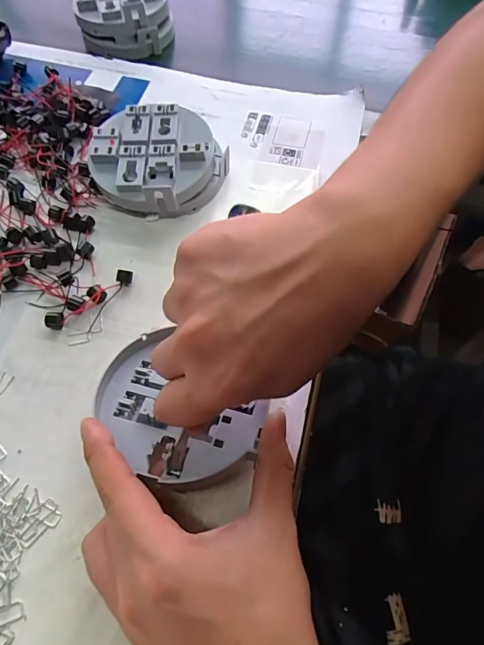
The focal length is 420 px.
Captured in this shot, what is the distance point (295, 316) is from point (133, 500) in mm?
116

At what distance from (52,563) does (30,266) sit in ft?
0.677

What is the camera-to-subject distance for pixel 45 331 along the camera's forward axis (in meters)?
0.303

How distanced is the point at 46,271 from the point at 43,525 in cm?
18.0

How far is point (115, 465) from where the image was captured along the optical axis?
212mm

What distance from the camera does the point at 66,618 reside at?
226 millimetres

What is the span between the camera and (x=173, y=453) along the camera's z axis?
0.769ft

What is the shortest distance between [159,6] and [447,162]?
1.382 ft

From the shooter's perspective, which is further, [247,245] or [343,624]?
[343,624]

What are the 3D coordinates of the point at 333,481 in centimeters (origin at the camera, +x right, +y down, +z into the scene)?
(8.6, 15.0, 39.9)

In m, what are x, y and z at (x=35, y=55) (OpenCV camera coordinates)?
(-0.220, -0.285, 0.442)

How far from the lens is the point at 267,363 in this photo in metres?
0.182

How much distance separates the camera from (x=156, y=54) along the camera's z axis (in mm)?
469

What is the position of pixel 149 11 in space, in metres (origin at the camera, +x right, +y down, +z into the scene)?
(-0.102, -0.346, 0.461)

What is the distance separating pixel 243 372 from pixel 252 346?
12 mm

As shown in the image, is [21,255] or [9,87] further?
[9,87]

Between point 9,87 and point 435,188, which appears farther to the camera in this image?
point 9,87

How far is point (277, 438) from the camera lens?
0.233 metres

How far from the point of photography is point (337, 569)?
363mm

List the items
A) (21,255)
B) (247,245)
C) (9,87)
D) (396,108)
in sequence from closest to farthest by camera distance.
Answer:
(247,245) < (396,108) < (21,255) < (9,87)

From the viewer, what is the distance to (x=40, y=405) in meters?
0.280

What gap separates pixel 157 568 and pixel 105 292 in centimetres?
19.6

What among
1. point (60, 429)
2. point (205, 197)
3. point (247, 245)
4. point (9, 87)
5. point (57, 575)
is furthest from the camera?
point (9, 87)
